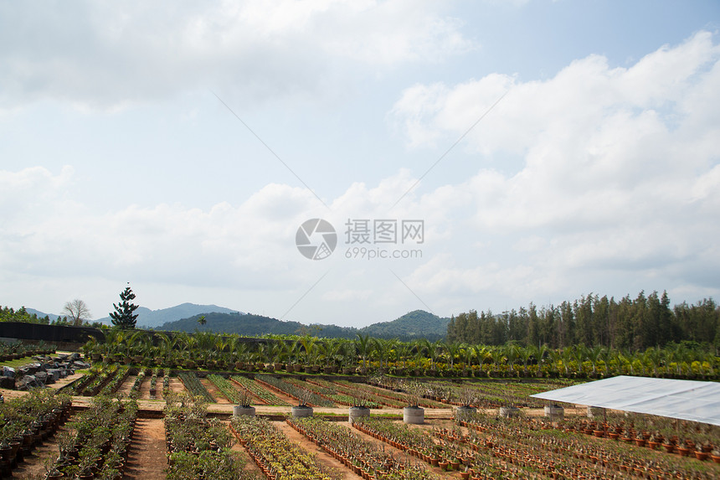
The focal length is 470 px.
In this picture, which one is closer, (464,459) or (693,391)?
(464,459)

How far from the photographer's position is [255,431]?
38.3ft

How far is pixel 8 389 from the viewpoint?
56.4 ft

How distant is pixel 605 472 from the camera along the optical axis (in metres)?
9.62

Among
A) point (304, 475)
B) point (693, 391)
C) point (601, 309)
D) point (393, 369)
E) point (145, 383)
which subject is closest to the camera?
point (304, 475)

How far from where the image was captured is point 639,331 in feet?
183

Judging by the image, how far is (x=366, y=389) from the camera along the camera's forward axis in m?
24.7

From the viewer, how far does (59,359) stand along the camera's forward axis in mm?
24188

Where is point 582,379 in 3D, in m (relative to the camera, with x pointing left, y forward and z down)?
(-16.05, 34.28, 10.10)

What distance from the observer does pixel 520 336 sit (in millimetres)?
73812

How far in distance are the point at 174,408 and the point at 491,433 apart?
882 cm

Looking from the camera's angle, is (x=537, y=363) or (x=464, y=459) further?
(x=537, y=363)

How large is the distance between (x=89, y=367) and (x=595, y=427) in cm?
2411

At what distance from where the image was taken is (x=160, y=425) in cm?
1396

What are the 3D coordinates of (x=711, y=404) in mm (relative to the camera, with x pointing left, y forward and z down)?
(-8896, 12023, 4156)

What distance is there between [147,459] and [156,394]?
9.59 metres

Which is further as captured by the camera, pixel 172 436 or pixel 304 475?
pixel 172 436

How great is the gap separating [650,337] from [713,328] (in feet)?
29.7

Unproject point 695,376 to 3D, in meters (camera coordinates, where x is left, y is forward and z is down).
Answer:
(-26.60, 37.66, 10.83)

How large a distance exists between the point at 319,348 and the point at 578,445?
20.1 meters

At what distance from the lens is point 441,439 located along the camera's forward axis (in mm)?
12734

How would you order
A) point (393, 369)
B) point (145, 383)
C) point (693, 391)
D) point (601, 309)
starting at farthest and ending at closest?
point (601, 309), point (393, 369), point (145, 383), point (693, 391)

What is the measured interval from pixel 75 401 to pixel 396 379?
16586 mm
